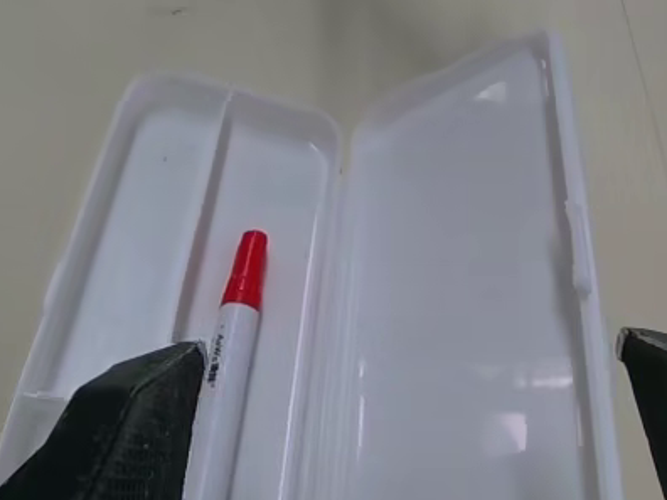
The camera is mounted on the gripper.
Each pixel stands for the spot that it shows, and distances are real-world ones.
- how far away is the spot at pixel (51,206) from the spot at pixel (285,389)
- 10.6 cm.
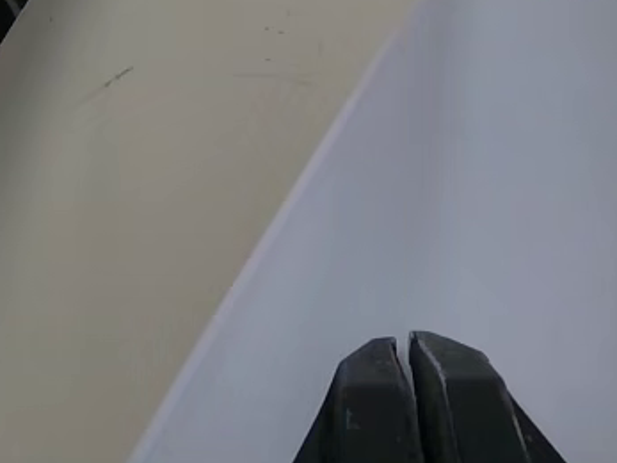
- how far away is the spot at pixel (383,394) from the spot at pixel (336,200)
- 6.0 cm.
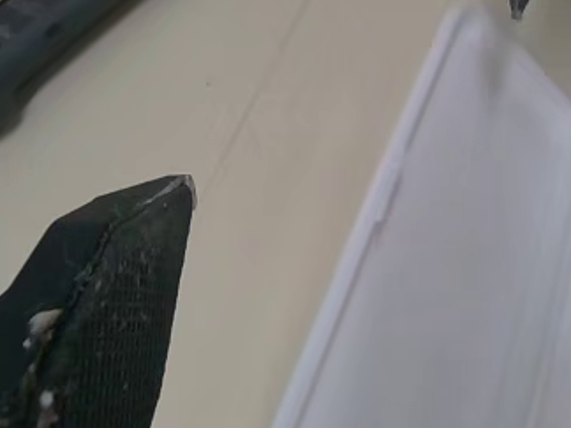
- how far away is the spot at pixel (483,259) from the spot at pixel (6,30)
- 33.8 cm.
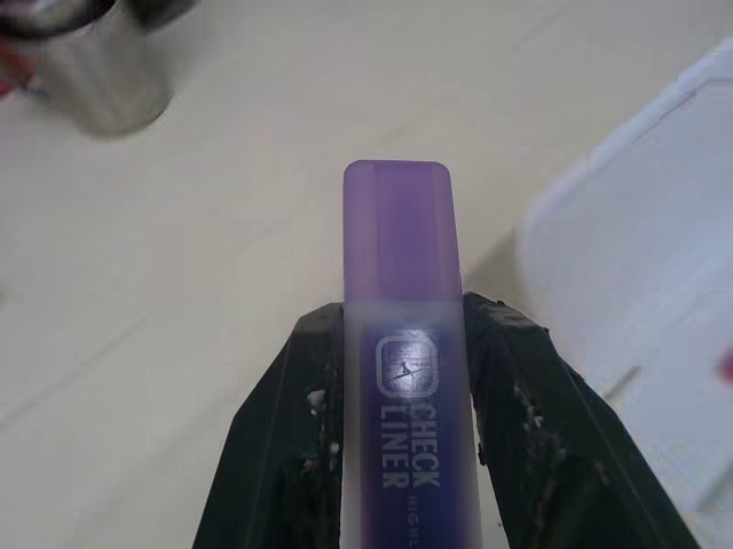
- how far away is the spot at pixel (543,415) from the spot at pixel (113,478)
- 20.1 cm.
